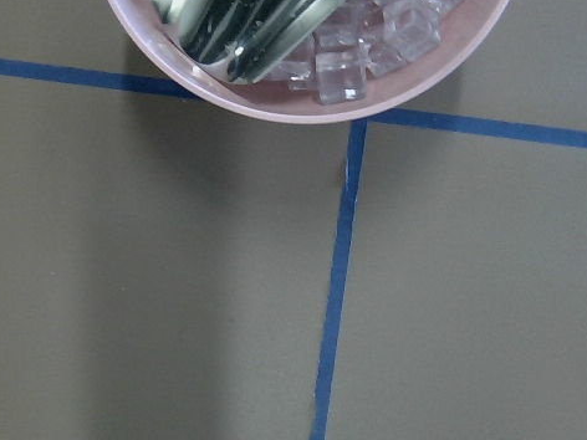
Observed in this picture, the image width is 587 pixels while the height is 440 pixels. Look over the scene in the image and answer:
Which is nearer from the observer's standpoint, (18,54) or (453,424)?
(18,54)

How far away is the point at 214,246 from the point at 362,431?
15.0 cm

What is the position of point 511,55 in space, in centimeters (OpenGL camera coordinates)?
(13.3, 10.1, -35.2)

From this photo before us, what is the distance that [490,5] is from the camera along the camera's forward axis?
0.263 meters

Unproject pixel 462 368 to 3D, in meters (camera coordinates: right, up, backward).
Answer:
(0.105, -0.093, -0.370)

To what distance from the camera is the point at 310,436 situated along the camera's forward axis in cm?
37.4

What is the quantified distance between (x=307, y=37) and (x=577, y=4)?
0.576 feet

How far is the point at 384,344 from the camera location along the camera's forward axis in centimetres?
36.8

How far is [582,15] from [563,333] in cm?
19.6

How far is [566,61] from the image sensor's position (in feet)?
1.157

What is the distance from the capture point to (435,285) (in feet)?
1.198

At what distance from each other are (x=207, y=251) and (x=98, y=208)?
7.4cm

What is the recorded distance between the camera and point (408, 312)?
0.367m

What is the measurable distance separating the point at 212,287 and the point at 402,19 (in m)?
0.195

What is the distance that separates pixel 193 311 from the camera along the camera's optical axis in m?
0.366

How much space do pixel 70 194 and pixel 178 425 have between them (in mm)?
163

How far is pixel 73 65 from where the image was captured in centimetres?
35.1

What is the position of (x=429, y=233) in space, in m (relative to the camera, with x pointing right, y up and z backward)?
(0.084, -0.008, -0.362)

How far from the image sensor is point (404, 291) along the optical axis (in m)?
0.365
